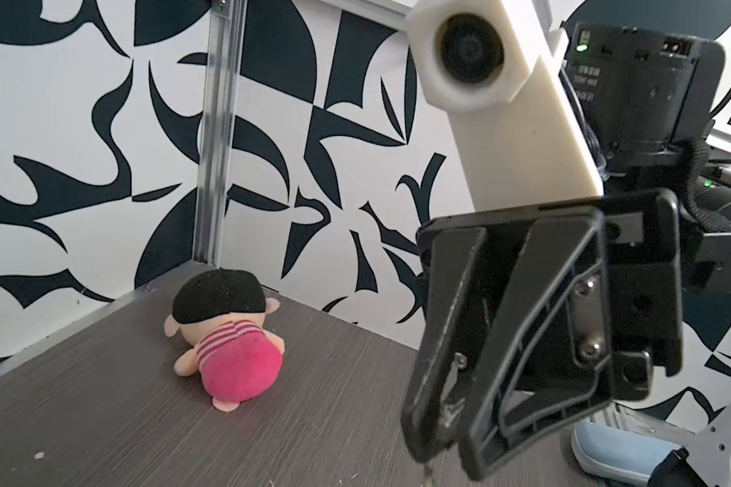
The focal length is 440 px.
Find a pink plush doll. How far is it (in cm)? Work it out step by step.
Location: (221, 306)
Edges: (181, 288), (271, 384)
Size in the image = √((271 - 181)² + (384 - 288)²) = 132 px
Actual size ≈ 17.1 cm
Depth = focal length × actual size / size in the image = 440 × 17.1 / 132 = 57.0 cm
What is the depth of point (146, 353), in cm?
55.9
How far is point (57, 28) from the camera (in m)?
0.452
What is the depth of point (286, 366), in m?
0.620
